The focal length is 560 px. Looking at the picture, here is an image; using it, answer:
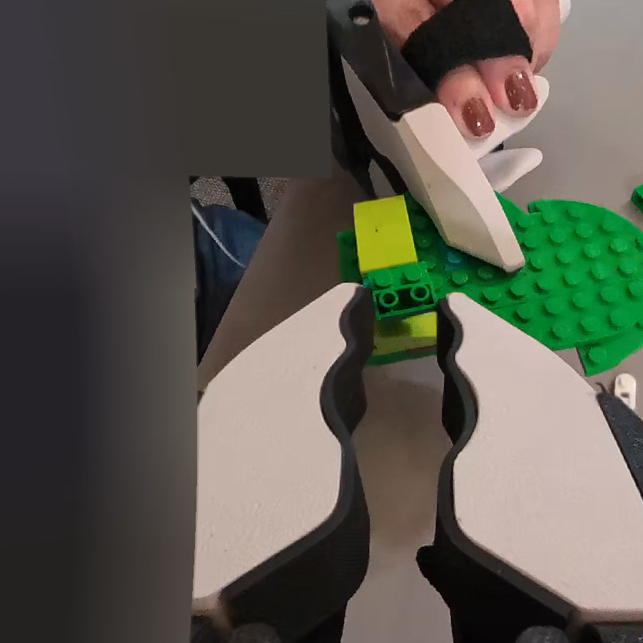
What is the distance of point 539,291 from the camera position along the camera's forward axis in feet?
0.515

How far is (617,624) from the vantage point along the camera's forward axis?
5.6 cm

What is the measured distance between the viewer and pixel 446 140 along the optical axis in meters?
0.163

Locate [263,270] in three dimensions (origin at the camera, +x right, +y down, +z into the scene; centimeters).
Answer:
(-2.6, -2.4, 28.3)

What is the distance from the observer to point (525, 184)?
0.268 metres

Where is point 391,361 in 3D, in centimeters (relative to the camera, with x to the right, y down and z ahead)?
(2.2, 1.2, 16.1)

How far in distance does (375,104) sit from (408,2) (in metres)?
0.044

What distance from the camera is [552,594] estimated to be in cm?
5.9

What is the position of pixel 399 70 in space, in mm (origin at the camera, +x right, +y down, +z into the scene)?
(26, -76, 172)

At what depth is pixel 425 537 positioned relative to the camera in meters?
0.204

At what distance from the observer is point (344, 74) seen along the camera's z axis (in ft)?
0.649

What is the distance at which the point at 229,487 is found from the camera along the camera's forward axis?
0.258 feet

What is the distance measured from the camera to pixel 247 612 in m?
0.064
